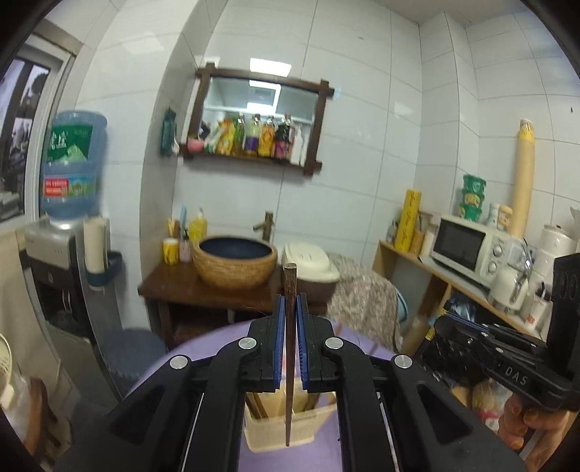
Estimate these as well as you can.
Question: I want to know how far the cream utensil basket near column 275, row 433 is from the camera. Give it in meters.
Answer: 0.262 meters

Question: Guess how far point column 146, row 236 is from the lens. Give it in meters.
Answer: 0.806 meters

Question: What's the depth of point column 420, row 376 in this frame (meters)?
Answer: 0.055 meters

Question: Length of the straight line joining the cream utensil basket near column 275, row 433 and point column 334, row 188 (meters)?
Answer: 1.196 meters

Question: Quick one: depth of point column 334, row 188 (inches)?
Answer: 49.0 inches

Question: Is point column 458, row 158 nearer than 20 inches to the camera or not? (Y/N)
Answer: N

